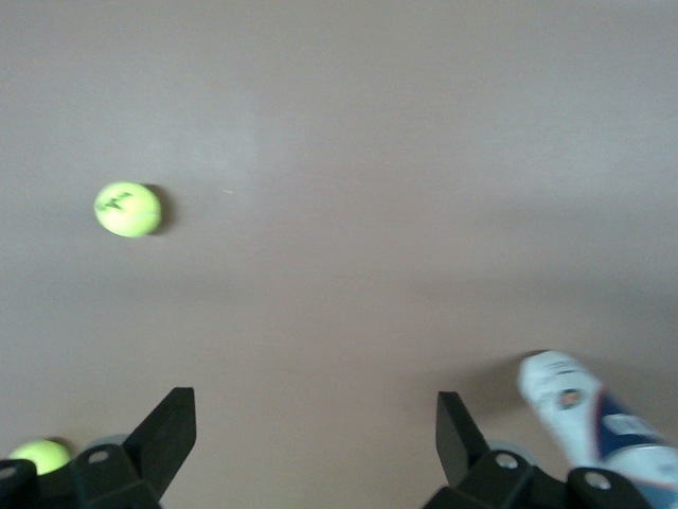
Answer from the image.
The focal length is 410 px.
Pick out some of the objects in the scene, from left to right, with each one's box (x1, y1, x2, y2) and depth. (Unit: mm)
- yellow tennis ball: [94, 182, 161, 238], 489 mm
- white blue spray can: [518, 351, 678, 509], 391 mm

